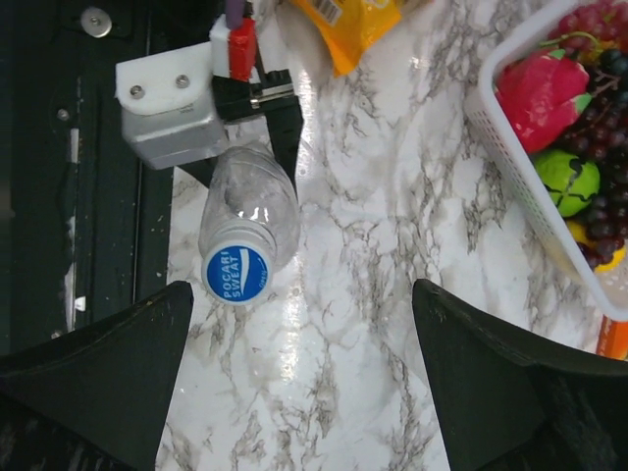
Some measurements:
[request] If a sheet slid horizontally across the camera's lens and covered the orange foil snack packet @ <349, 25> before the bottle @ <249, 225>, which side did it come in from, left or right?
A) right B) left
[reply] A)
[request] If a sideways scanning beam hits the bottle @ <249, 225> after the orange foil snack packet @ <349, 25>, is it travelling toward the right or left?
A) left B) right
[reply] A)
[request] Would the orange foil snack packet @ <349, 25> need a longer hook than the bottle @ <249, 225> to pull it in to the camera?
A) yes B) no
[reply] A)
